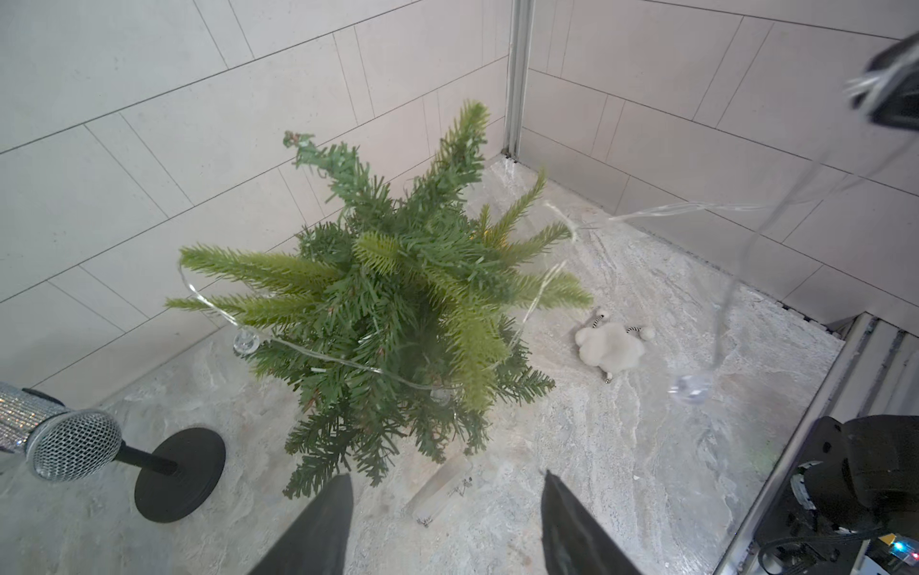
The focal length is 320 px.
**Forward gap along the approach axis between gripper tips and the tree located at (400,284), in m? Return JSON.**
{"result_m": 0.147}

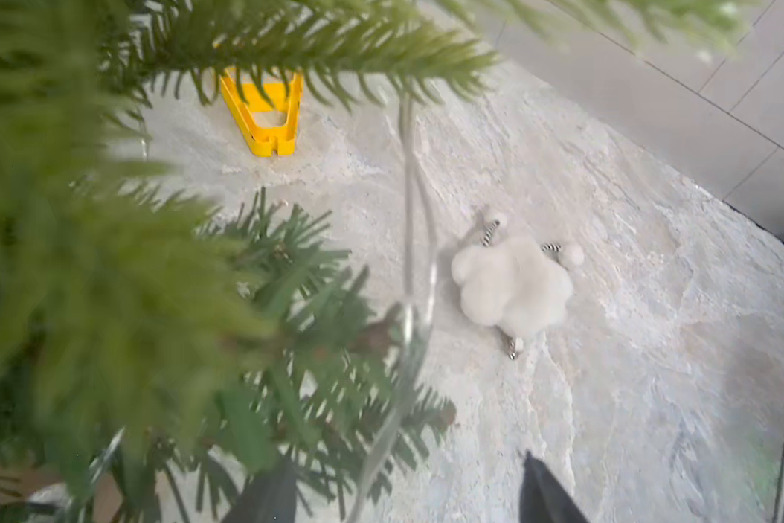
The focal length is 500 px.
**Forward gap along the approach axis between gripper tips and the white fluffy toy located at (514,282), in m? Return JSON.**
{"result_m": 0.236}

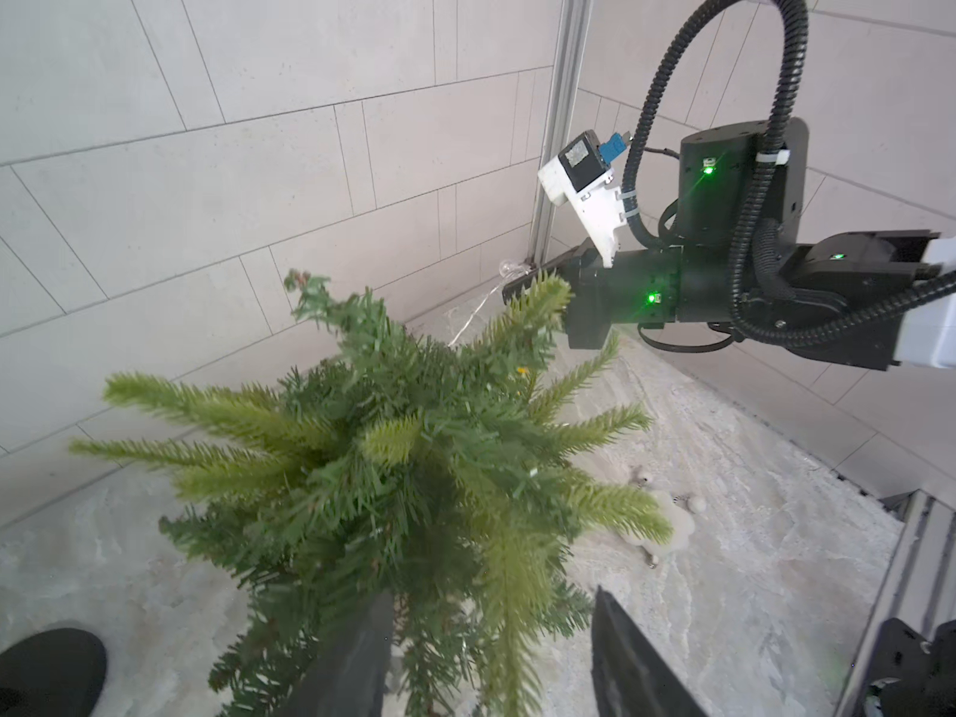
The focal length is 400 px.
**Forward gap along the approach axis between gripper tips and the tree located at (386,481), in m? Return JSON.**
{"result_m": 0.095}

